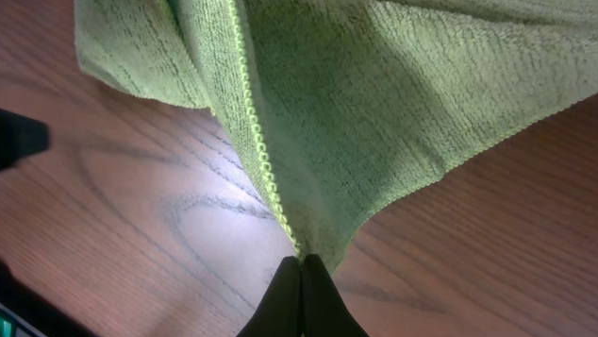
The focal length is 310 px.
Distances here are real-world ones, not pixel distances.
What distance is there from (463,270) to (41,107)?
0.325 metres

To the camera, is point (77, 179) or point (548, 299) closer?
point (548, 299)

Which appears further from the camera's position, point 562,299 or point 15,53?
point 15,53

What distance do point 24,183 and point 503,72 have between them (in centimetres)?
36.0

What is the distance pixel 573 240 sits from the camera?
0.540 ft

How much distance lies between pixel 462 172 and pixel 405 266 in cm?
6.7

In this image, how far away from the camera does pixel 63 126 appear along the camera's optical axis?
9.28 inches

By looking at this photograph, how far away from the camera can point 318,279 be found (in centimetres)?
7.5

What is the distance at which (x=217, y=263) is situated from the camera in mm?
227

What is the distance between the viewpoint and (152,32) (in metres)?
0.165

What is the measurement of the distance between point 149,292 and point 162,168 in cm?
11.0

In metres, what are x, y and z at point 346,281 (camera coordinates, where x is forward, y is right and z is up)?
(0.204, 0.032, -0.075)

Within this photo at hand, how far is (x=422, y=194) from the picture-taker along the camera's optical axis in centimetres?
17.9

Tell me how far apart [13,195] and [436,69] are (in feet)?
1.150

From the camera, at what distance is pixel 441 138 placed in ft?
0.523

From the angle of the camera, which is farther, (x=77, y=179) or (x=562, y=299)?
(x=77, y=179)

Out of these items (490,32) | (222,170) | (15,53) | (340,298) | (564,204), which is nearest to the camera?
(340,298)

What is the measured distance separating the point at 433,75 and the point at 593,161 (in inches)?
3.64

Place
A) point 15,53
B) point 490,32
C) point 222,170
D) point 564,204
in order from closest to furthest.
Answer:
point 490,32, point 564,204, point 222,170, point 15,53

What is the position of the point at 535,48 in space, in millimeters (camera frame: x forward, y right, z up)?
(137, 106, 54)

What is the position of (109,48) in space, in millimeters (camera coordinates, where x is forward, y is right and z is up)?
(176, -111, 70)

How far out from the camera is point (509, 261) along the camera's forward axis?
0.175 metres

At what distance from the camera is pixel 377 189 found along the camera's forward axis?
16.8 centimetres
